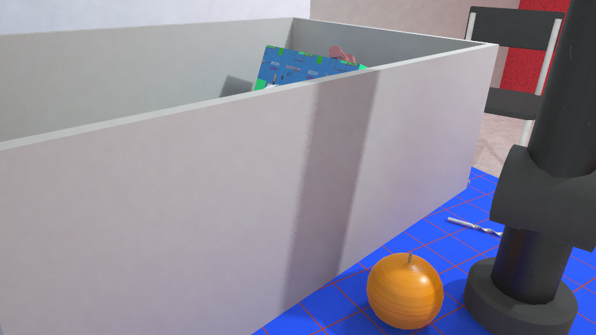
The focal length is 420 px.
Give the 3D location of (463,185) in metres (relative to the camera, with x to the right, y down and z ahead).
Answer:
(0.255, 0.028, 0.651)

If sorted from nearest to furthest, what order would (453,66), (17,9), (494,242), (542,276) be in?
(542,276), (453,66), (494,242), (17,9)

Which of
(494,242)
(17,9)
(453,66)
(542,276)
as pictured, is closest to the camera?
(542,276)

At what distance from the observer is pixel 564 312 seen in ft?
1.225

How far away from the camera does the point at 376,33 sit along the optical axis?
2.262 ft

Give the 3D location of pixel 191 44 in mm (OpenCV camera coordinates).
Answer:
(-171, -197, 677)

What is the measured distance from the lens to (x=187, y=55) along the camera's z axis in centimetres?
67.8

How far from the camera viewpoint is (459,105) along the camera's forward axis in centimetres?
54.4

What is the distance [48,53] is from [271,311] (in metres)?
0.431

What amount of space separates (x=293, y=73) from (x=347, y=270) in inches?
12.77

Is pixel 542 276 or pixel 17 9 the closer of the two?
pixel 542 276

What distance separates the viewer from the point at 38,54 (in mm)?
532

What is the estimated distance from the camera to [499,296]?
38.9cm

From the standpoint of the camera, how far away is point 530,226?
35.2 cm

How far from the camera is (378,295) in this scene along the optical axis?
375 mm

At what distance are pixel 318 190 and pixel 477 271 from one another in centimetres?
18.4

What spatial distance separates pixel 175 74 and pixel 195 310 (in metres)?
0.452

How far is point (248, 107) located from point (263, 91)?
0.021 metres

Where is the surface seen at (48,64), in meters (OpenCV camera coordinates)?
(-0.321, -0.133, 0.543)

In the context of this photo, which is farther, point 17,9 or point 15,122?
point 17,9

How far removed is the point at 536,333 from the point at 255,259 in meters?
0.254

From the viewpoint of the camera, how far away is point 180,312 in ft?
1.022

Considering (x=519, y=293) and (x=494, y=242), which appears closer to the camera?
(x=519, y=293)
